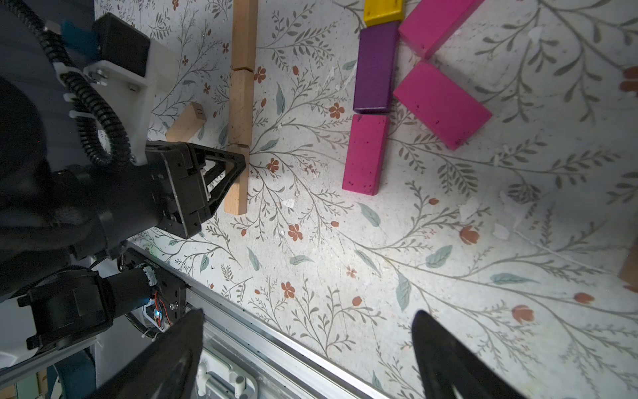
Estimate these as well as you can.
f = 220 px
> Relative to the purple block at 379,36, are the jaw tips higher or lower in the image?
Lower
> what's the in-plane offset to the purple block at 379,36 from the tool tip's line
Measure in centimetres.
right 5.4 and up 11.3
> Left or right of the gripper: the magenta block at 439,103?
right
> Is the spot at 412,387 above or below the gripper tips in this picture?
Below
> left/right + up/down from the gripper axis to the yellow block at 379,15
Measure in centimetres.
right 5.3 and up 12.7
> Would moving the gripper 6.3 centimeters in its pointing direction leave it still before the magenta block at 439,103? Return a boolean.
True
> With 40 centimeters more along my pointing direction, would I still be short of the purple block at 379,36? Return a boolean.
False
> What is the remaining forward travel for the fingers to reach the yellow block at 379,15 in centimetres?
15.0
